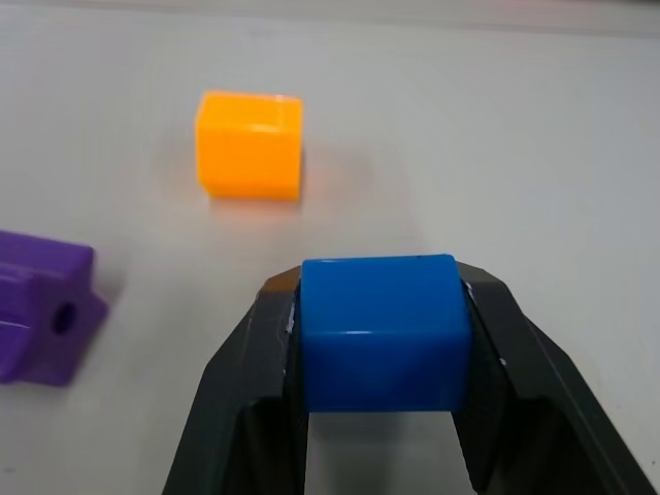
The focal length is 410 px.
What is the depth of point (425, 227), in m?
0.140
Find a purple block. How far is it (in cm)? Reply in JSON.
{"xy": [52, 311], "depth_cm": 8.7}
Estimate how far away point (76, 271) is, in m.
0.091
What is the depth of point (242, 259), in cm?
12.4
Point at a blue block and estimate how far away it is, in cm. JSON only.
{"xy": [386, 334], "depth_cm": 6.8}
